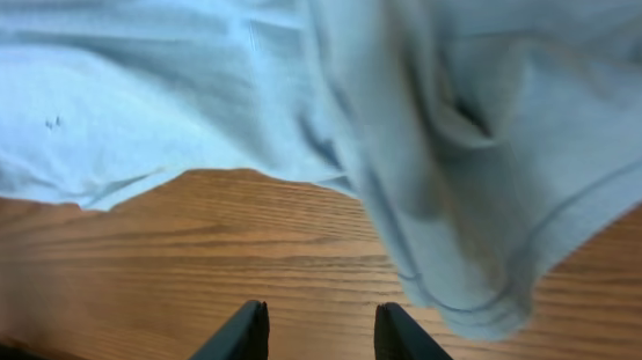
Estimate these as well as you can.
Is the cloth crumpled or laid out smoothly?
Crumpled

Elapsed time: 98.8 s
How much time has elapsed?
The elapsed time is 98.8 s.

Compared with the spot at (589, 100), is the wooden table at (184, 255) farther from the camera?
yes

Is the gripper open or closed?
The gripper is open.

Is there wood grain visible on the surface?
Yes, it is visible.

How far is the wooden table at (184, 255) away from the spot at (589, 100)? In millimeters, please. Just the number.
257

